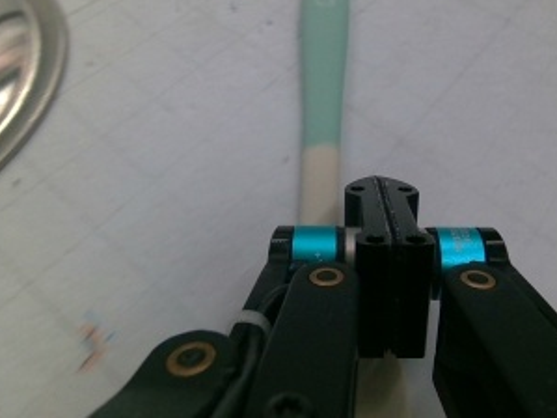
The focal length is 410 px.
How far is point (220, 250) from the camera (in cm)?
10.8
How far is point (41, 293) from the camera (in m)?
0.099
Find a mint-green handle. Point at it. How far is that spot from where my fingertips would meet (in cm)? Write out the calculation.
Where the fingertips would meet: pixel (373, 220), depth ≈ 11.4 cm
Mint-green handle: pixel (323, 6), depth ≈ 15.8 cm
Forward = object depth - fingertip depth = 15.8 - 11.4 = 4.4 cm
Right of the fingertips ≈ -1.6 cm
Down from the fingertips ≈ -8.1 cm
Straight-line distance = √(forward² + right² + down²) = √(4.4² + (-1.6)² + (-8.1)²) = 9.4 cm
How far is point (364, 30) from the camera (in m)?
0.155
